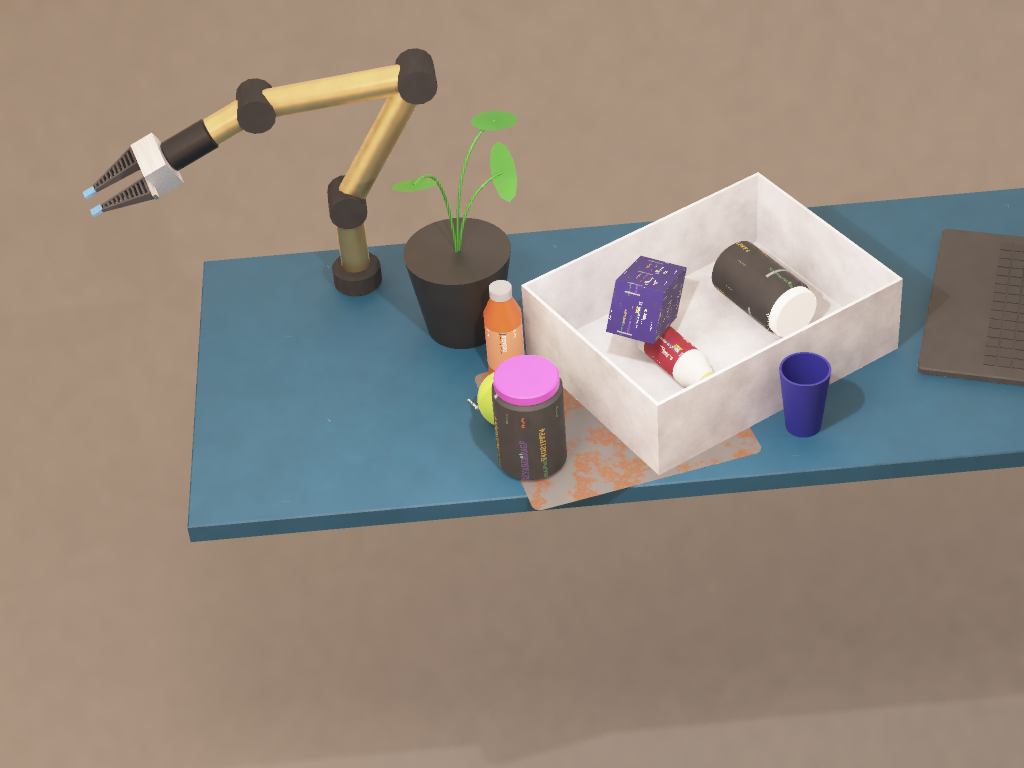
Q1. What's the camera's distance to the bottle seen at (502, 325) (metres)?
A1. 2.90

Q2. Need the farther of the surface at (755, 41) and the jar seen at (763, 288) from the camera.
A2. surface at (755, 41)

Q3. Compare the depth of the surface at (490, 240) and the surface at (308, 169). Which is farther?
A3. surface at (308, 169)

Q4. Could you check if the surface at (790, 319) is closer to the camera than 5m? Return a boolean.
A4. true

